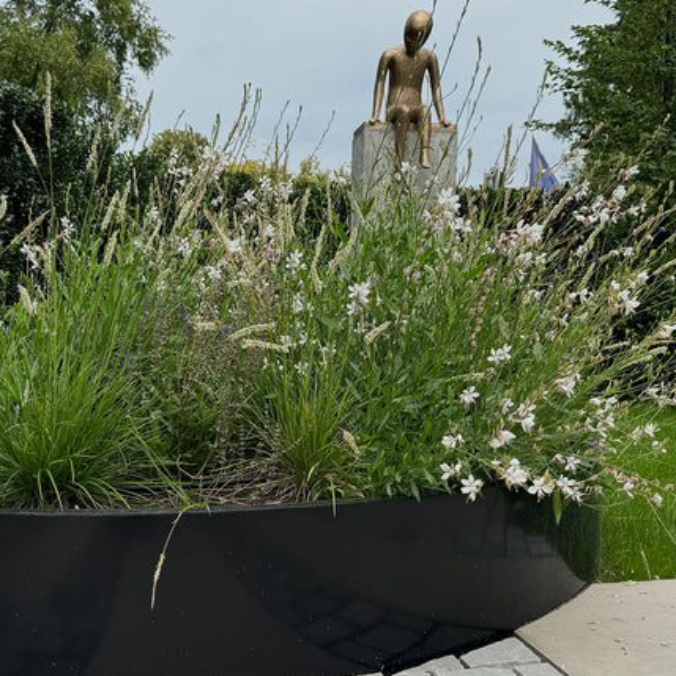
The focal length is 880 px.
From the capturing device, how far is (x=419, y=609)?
2.35m

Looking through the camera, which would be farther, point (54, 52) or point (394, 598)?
point (54, 52)

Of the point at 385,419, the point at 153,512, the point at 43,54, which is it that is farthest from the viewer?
the point at 43,54

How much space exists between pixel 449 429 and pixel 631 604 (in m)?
0.98

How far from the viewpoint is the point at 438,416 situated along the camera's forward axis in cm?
256

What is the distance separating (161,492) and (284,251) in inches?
34.8

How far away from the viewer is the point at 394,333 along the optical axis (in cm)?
265

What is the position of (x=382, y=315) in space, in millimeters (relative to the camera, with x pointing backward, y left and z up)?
(-2611, -128, 64)

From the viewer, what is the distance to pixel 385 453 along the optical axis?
2436 mm

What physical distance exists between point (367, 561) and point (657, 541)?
1922 mm

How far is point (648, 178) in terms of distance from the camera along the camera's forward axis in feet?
40.2

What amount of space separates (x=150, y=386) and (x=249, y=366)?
0.33m

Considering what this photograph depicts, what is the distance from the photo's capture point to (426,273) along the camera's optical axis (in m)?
2.72

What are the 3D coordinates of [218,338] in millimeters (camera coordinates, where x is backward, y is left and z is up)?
(-2685, 370, -1)

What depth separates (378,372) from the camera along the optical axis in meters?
2.57

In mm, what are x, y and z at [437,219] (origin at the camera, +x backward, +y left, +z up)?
(-2815, -310, 370)

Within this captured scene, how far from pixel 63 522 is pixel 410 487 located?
920 mm

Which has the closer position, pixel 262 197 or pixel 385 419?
pixel 385 419

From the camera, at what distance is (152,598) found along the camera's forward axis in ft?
6.74

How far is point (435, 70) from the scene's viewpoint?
23.5 feet

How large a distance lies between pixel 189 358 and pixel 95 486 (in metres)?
0.50

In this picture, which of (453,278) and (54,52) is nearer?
(453,278)

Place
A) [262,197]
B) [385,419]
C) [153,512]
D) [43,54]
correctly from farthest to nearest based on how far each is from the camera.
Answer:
[43,54] → [262,197] → [385,419] → [153,512]
